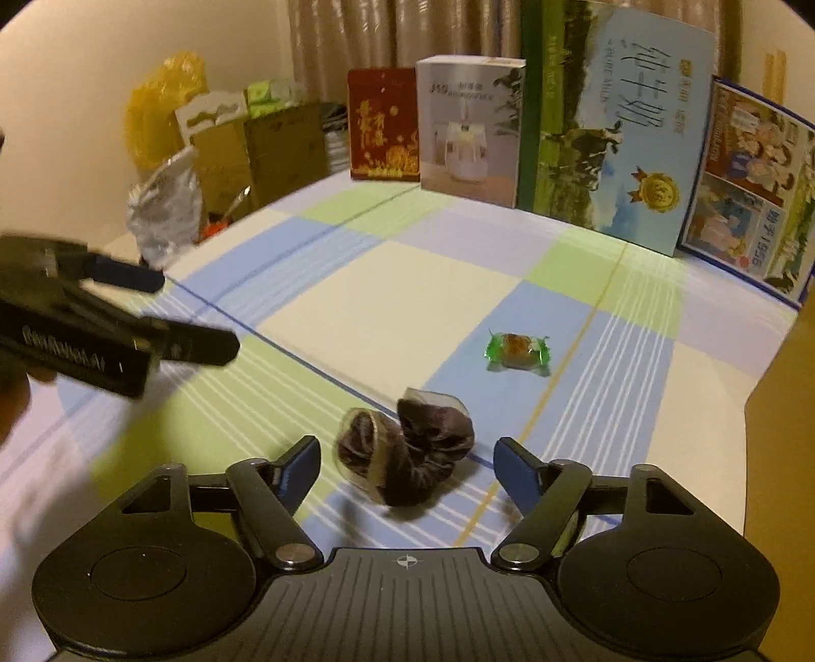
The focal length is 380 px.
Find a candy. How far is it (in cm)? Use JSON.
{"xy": [508, 350], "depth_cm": 24.2}
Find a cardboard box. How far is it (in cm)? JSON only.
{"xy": [275, 155], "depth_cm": 102.0}
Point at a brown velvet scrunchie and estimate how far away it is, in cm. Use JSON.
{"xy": [397, 463], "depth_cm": 15.9}
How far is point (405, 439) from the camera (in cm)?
17.4
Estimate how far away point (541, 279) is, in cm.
32.3
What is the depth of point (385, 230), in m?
0.404
